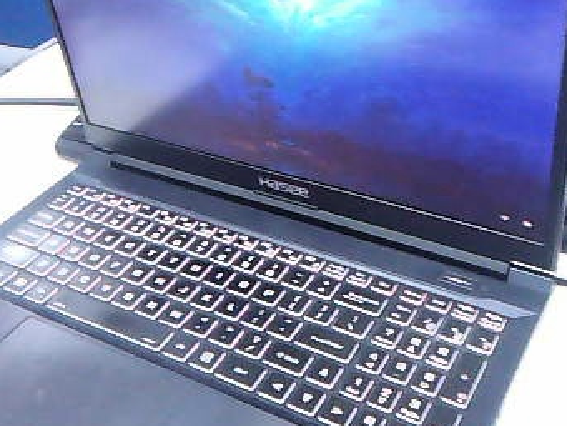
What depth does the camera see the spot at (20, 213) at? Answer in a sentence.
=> It's roughly 55.2 cm from the lens.
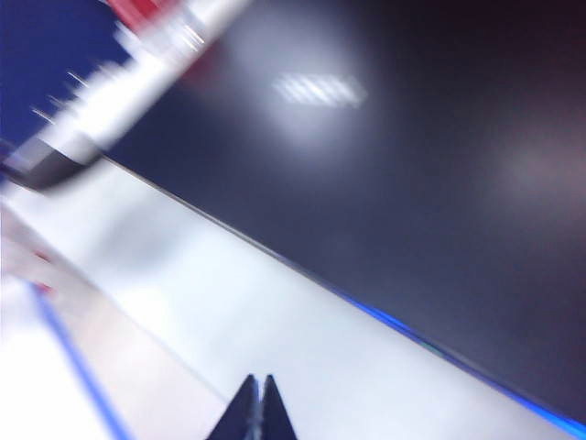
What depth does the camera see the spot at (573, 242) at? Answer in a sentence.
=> It's roughly 9.4 cm from the lens.
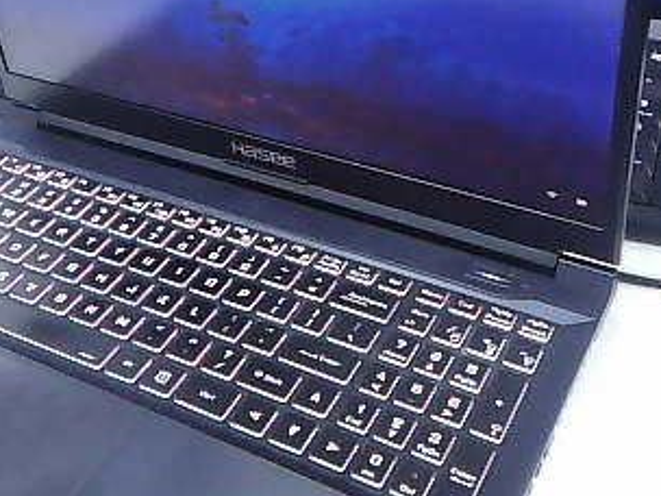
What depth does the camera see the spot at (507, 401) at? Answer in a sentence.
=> It's roughly 40.1 cm from the lens.
